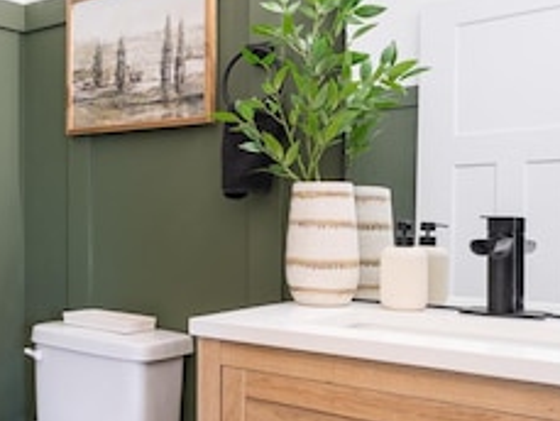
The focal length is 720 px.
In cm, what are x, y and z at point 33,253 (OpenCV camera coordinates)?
(-81, 14, 224)

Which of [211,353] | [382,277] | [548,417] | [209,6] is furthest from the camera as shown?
[209,6]

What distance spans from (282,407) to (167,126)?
97 cm

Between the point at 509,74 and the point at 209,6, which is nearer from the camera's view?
the point at 509,74

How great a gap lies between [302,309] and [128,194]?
726 millimetres

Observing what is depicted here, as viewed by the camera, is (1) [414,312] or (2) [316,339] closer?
(2) [316,339]

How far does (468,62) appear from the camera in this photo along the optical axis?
1665 millimetres

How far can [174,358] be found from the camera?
6.18 feet

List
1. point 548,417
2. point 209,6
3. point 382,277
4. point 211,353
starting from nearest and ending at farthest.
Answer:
point 548,417 < point 211,353 < point 382,277 < point 209,6

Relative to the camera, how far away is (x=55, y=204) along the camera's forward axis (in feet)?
7.21

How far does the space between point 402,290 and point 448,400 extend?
46 centimetres

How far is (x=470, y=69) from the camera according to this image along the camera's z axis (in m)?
1.66

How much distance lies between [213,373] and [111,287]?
2.74ft

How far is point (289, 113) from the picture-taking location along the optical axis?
1.79 meters

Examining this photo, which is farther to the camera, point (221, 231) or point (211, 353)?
point (221, 231)

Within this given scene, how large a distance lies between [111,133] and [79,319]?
0.56m

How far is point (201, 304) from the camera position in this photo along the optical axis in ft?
6.40

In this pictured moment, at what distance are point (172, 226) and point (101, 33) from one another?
2.05ft

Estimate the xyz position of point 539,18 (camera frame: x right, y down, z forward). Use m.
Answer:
(0.49, -0.38, 1.60)

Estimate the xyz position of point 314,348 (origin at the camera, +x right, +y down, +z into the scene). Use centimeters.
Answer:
(5, 23, 123)

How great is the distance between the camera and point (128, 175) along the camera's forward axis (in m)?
2.08

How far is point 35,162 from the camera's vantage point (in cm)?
225

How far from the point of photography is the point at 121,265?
208cm
